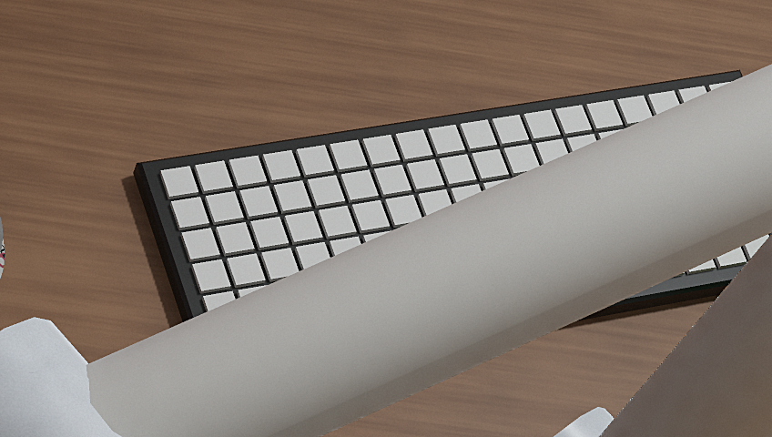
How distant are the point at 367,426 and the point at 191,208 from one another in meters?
0.145

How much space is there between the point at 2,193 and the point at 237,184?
12.2 cm

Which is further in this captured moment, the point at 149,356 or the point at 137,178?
the point at 137,178

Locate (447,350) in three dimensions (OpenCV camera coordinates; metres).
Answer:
(0.022, 0.048, 1.138)

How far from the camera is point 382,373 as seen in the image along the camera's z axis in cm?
113.1

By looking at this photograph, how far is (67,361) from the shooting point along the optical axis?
1117mm

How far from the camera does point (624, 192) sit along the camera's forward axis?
1.151m

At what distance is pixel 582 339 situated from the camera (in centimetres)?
167.2

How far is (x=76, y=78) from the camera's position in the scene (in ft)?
5.505

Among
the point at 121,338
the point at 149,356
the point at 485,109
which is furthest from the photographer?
the point at 485,109

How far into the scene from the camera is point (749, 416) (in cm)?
132.7

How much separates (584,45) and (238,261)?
26.8cm

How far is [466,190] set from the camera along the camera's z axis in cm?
168.2

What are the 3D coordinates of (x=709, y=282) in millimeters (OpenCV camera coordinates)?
(173, 34, 1694)

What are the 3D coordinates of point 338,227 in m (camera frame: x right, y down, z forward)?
(-0.025, 0.005, 1.650)

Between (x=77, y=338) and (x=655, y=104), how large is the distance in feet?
1.177

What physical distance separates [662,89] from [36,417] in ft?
2.384

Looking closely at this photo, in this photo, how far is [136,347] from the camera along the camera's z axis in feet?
3.708

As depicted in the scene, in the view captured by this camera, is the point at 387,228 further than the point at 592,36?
No

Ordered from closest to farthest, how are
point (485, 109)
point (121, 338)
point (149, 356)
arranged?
1. point (149, 356)
2. point (121, 338)
3. point (485, 109)

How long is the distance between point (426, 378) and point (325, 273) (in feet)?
0.173

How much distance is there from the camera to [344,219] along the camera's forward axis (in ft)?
5.424

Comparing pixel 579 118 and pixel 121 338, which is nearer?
pixel 121 338
